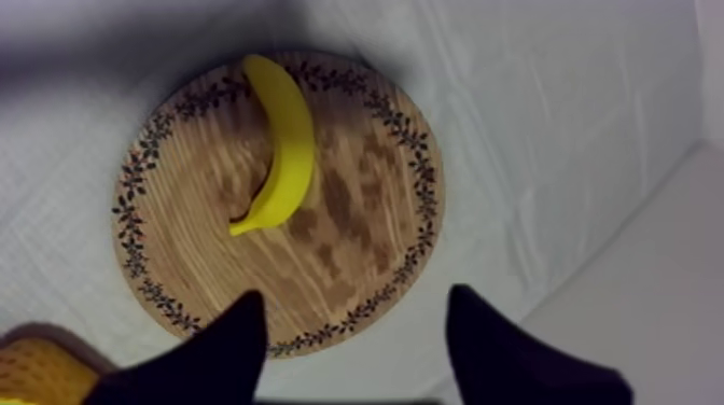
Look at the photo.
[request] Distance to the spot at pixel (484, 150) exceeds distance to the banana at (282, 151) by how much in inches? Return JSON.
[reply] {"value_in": 4.5}
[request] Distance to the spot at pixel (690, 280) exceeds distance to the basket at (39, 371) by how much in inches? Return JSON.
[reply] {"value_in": 8.4}
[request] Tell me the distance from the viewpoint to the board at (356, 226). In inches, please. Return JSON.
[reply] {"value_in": 15.2}
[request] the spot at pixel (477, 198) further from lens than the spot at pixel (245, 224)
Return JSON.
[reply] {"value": true}
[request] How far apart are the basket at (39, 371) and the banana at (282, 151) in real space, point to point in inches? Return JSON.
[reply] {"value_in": 12.2}
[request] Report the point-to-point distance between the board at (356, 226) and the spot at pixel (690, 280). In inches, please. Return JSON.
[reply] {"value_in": 19.9}
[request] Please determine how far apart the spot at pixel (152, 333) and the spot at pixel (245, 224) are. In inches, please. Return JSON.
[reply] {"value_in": 6.3}
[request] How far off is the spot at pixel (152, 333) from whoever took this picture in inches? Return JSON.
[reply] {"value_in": 14.0}
